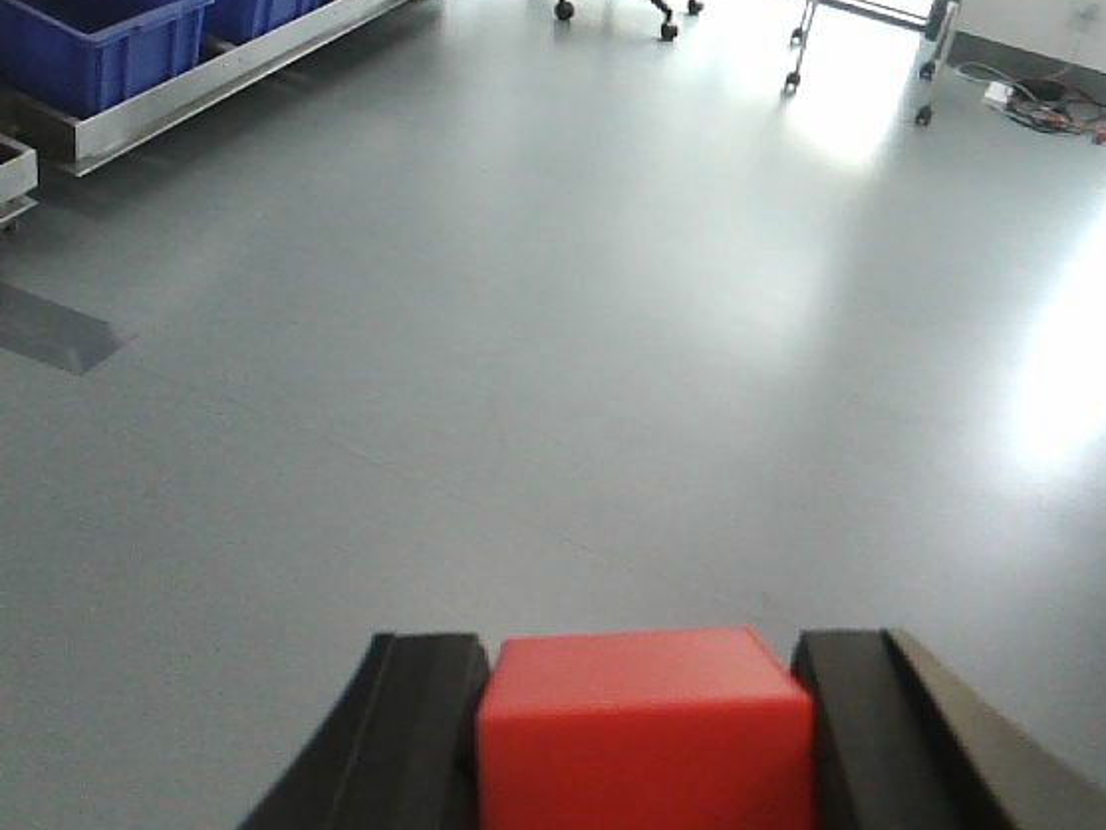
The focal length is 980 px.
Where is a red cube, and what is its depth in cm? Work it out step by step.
Position in the image: (646, 757)
Endpoints: (479, 787), (811, 783)
Apparent size = sqrt((811 - 479)^2 + (787 - 783)^2) = 332 px
Actual size: about 3.5 cm
Depth = focal length * actual size / apparent size = 980 * 3.5 / 332 = 10.3 cm
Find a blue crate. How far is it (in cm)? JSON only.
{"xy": [82, 48], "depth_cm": 164.7}
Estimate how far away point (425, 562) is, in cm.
140.1
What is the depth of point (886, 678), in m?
0.109
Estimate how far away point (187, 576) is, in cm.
131.0
